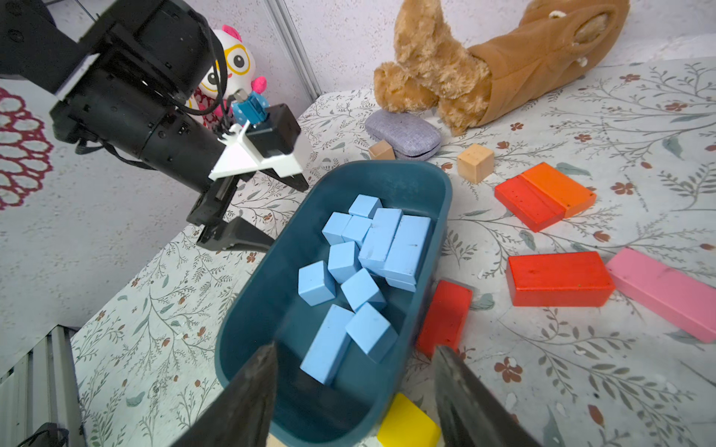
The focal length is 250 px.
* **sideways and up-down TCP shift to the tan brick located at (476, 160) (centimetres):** 14 right, 1 up
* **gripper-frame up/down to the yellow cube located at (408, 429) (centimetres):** 10 down
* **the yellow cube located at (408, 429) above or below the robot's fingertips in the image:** below
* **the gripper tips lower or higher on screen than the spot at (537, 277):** lower
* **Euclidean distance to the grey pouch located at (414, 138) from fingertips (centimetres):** 31
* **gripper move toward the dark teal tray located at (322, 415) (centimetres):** 3 left, 13 down, 5 forward
